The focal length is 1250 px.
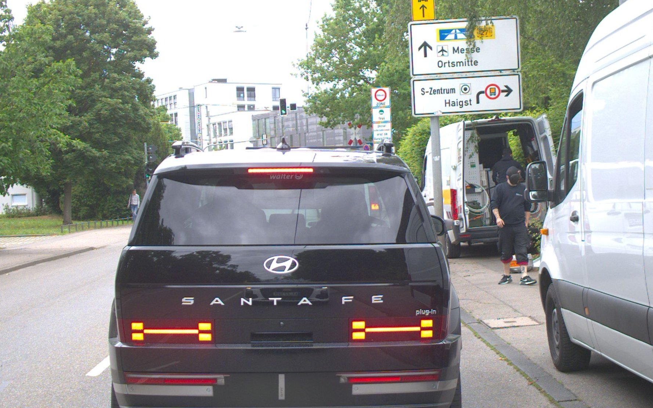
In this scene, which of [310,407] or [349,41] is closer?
[310,407]

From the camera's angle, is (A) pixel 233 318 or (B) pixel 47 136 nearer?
(A) pixel 233 318

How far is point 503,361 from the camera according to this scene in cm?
1087

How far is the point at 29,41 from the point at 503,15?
1525cm

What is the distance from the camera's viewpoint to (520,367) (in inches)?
409

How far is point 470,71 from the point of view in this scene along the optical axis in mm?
22862

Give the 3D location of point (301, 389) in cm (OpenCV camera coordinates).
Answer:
(-12, 89, 603)

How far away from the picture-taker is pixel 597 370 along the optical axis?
9558 millimetres

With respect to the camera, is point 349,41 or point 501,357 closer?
point 501,357

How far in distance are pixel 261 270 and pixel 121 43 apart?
5432 cm

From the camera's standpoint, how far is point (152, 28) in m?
59.3

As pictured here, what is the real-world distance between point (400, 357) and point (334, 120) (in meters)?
60.3

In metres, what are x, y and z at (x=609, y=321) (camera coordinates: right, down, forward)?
(1.77, 0.73, 7.88)

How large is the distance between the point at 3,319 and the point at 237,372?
10470 millimetres

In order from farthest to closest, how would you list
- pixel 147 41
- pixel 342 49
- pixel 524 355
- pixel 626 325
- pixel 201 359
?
pixel 342 49
pixel 147 41
pixel 524 355
pixel 626 325
pixel 201 359

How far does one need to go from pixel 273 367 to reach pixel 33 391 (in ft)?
12.6

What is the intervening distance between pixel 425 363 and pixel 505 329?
707 centimetres

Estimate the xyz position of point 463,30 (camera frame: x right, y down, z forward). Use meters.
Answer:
(2.50, -3.14, 22.85)

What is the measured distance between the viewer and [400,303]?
19.7ft

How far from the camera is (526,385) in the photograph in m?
9.62

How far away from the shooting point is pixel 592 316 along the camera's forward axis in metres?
8.36

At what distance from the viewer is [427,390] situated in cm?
609

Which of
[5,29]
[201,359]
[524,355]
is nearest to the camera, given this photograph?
[201,359]
